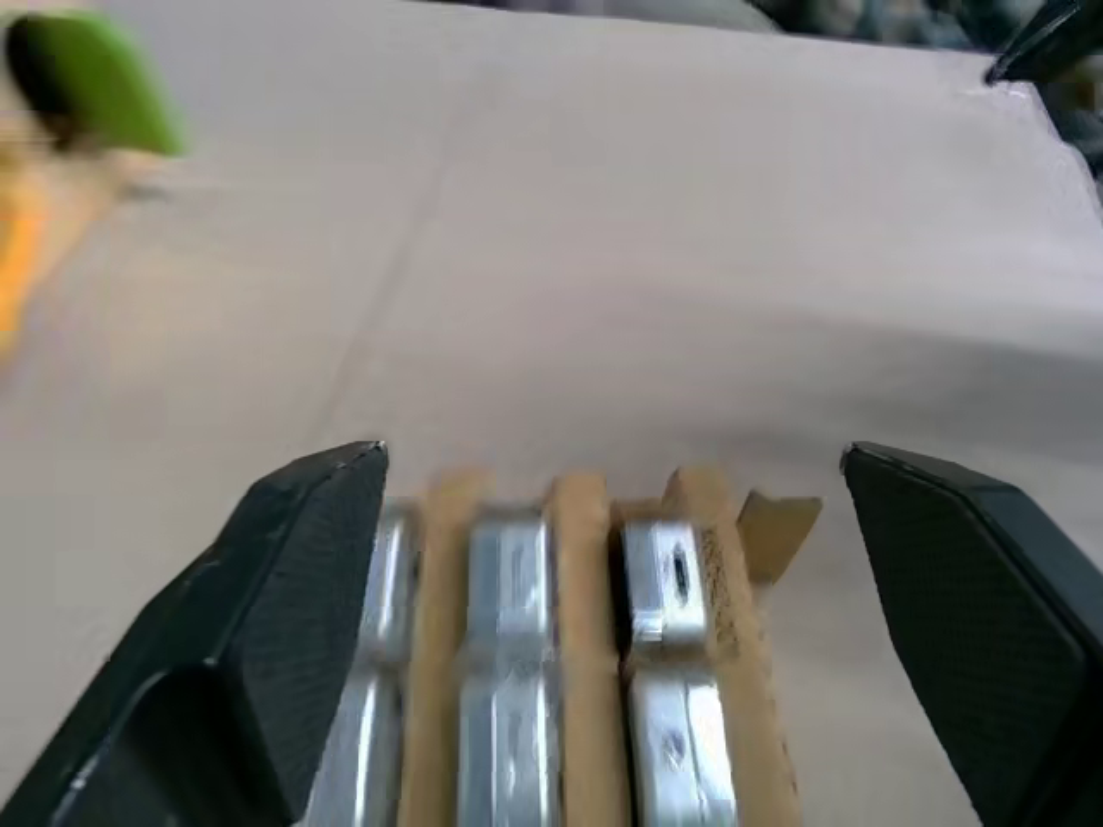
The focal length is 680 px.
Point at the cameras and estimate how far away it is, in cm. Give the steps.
Location: (509, 586)
Opposite edges: (469, 584), (554, 584)
Apparent span = 554 - 469 = 85 px
Actual span: about 2.5 cm
Distance from the camera = focal length * actual span / apparent span = 680 * 2.5 / 85 = 20.0 cm
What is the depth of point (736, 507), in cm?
26.3
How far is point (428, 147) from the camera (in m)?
0.428
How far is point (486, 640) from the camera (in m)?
0.190
